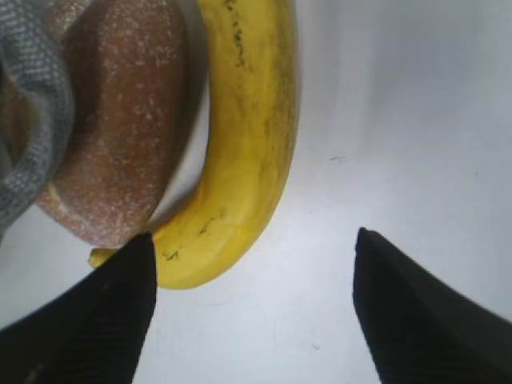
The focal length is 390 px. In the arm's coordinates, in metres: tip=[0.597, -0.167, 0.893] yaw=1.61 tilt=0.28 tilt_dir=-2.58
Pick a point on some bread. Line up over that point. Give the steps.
Bread: pixel (120, 129)
Going straight down, the gripper lands at: (271, 205)
Offset right in the picture ~ -0.063 m
Offset up in the picture ~ 0.036 m
Picture right, in the arm's axes = (cos(yaw), sin(yaw)) = (cos(1.61), sin(1.61)) = (-0.039, 0.999)
Picture up, in the arm's axes = (-sin(yaw), cos(yaw)) = (-0.999, -0.039)
Move = offset right * picture right + offset up * picture up = -0.063 * (-0.039, 0.999) + 0.036 * (-0.999, -0.039) = (-0.034, -0.064) m
Goal = tip + move = (0.597, -0.167) + (-0.034, -0.064) = (0.563, -0.231) m
Length of the move = sqrt((-0.034)**2 + (-0.064)**2) = 0.072 m
Lined up to begin with (within 0.02 m)? 0.072 >= 0.02, so no
